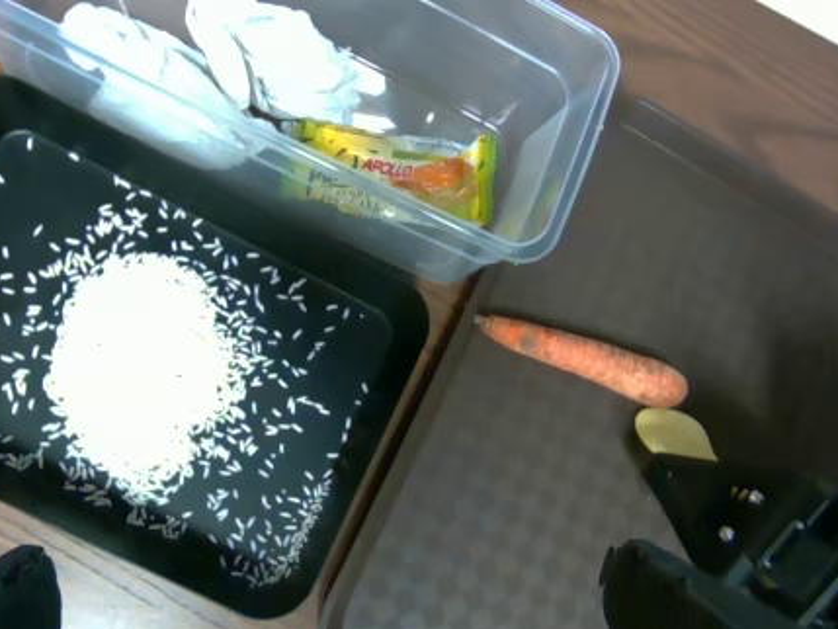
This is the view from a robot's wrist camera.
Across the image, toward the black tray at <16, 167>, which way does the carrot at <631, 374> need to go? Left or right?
Left

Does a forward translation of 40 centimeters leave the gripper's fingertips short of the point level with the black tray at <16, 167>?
No

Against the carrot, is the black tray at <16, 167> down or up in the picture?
Up

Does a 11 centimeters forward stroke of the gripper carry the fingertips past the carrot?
No

